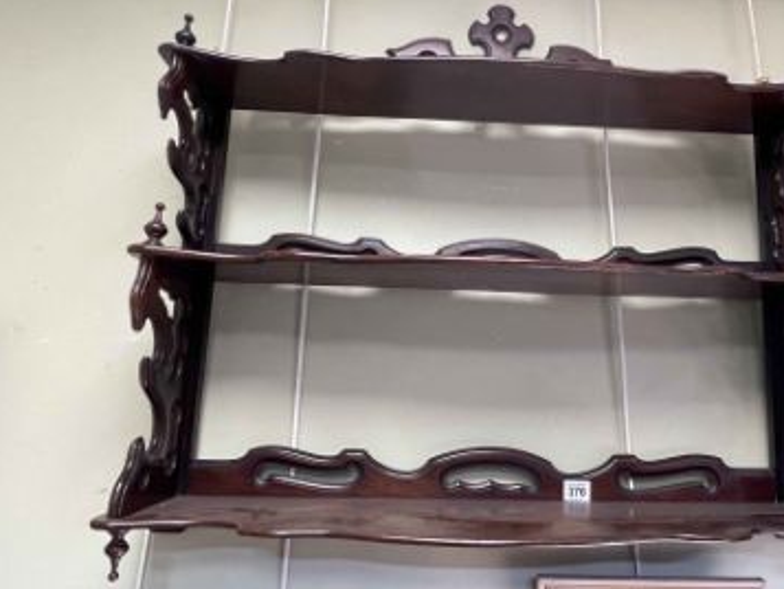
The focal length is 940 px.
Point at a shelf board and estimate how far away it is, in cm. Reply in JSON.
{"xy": [475, 521], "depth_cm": 109.9}
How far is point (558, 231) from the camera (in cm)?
130.5
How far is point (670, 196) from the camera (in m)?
1.320
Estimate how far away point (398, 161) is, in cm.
130.7
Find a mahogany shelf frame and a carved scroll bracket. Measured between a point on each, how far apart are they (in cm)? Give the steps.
Mahogany shelf frame: pixel (488, 262), depth ≈ 109.3 cm
Carved scroll bracket: pixel (163, 379), depth ≈ 113.2 cm
Gap across the image ≈ 41.4 cm
Depth gap = 113.2 - 109.3 = 3.9 cm
Straight-line distance = √(gap across the image² + depth gap²) = √(41.4² + 3.9²) = 41.6 cm
